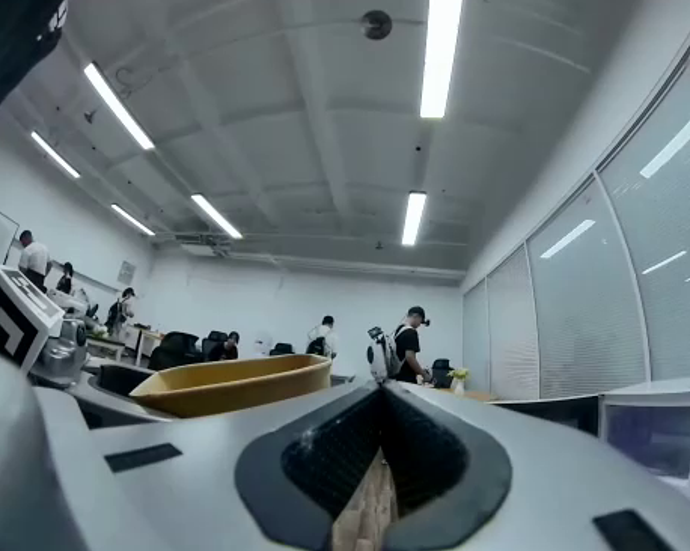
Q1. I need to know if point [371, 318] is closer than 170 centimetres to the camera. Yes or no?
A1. No.

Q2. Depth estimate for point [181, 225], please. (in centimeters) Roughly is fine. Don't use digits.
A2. Four hundred sixty-eight centimetres.

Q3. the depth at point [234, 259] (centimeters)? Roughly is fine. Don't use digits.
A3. Four hundred eighty-one centimetres.

